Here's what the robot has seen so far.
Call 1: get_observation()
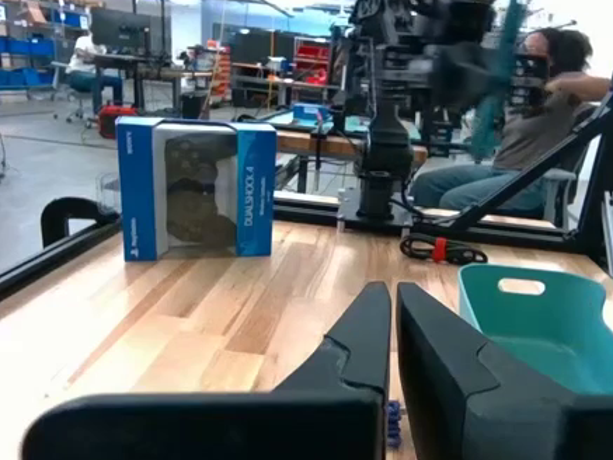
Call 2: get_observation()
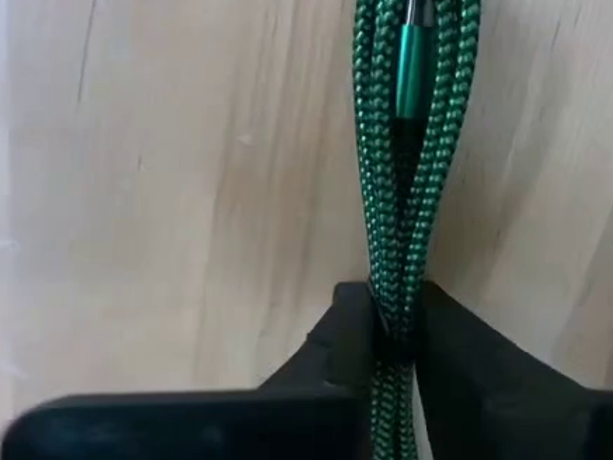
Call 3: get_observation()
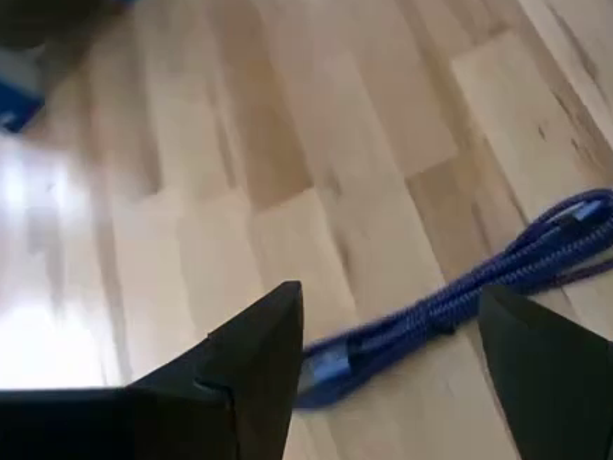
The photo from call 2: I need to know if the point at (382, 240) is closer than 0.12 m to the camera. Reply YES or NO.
YES
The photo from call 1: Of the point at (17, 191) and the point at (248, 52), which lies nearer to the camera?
When the point at (17, 191) and the point at (248, 52) are compared by distance to the camera, the closer is the point at (17, 191).
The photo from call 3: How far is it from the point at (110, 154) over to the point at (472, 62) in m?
From the point at (110, 154) to the point at (472, 62) it is 0.23 m.
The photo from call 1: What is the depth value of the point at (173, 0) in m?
The picture puts the point at (173, 0) at a depth of 4.76 m.
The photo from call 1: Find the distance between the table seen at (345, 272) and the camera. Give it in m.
Along the camera's viewing axis, the table seen at (345, 272) is 0.58 m out.
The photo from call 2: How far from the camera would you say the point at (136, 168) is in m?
The z-distance from the camera to the point at (136, 168) is 0.10 m.
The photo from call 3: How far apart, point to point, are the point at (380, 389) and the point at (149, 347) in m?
The straight-line distance between the point at (380, 389) and the point at (149, 347) is 0.13 m.
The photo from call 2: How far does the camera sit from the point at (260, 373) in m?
The point at (260, 373) has a depth from the camera of 0.12 m.
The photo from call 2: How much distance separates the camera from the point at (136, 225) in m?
From where the picture was taken, the point at (136, 225) is about 0.11 m away.
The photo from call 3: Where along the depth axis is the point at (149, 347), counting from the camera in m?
The point at (149, 347) lies at roughly 0.26 m from the camera.
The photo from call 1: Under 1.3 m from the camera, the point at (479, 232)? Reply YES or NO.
YES
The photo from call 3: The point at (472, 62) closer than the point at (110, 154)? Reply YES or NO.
YES
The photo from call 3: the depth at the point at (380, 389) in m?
The camera sees the point at (380, 389) at a depth of 0.19 m.
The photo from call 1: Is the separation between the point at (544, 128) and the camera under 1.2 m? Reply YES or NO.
NO
